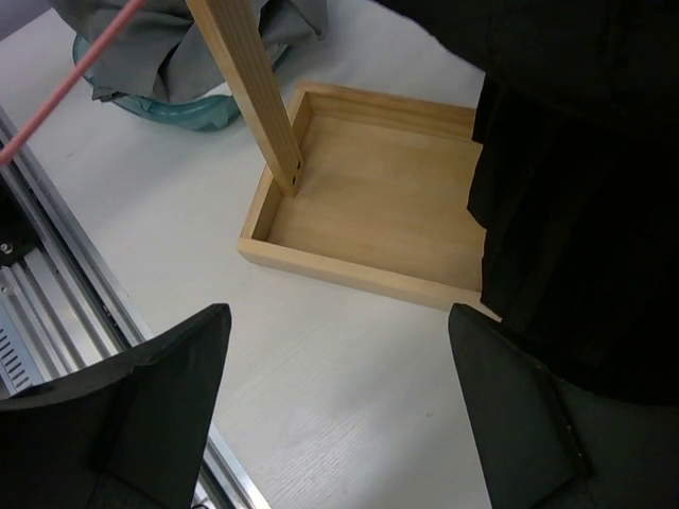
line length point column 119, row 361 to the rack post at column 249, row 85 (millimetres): 301
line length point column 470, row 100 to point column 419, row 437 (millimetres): 428
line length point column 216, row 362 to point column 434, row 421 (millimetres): 359
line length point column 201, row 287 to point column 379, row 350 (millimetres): 229
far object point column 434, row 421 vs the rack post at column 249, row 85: point column 434, row 421
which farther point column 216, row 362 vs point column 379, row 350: point column 379, row 350
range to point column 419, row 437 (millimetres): 433
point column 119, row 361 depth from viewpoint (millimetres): 91
